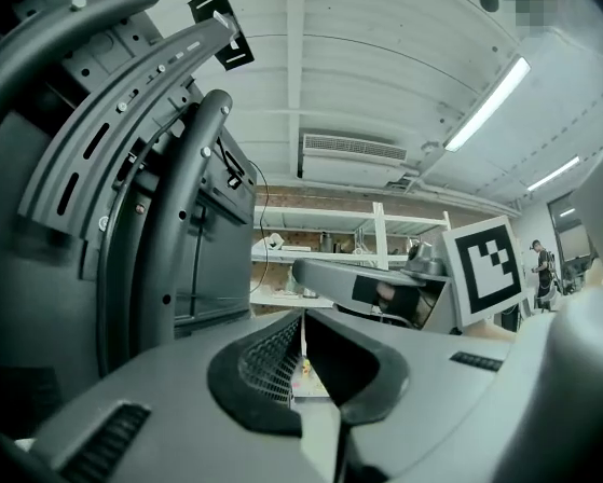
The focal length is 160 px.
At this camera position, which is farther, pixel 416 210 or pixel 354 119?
pixel 416 210

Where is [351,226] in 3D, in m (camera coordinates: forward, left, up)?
(2.017, -0.630, 0.183)

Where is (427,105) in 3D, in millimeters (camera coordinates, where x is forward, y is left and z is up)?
(1144, -1355, 1450)

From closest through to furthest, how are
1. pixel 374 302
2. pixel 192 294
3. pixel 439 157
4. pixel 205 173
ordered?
pixel 374 302 → pixel 205 173 → pixel 192 294 → pixel 439 157

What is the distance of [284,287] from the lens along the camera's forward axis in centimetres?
202.0

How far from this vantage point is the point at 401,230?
2.021m

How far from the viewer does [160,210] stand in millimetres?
142

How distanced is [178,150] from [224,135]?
1.240ft

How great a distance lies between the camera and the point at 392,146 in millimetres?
1618

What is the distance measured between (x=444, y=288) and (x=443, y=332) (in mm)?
29

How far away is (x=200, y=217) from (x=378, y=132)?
219.3 centimetres

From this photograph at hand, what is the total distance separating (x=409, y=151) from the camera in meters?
1.880

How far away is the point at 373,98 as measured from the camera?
1.241 metres

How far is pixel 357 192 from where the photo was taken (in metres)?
2.396

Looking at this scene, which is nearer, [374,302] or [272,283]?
[374,302]

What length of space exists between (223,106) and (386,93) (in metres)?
1.853

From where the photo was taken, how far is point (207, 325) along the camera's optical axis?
30.6 cm

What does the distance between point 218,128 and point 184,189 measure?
4.58 inches

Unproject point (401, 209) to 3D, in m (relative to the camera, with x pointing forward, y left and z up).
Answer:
(2.379, -1.630, 0.507)

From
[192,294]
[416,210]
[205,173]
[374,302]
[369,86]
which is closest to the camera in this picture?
[374,302]

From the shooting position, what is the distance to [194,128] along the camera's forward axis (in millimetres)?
168

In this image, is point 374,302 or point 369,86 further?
point 369,86

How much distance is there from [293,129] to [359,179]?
114.5cm
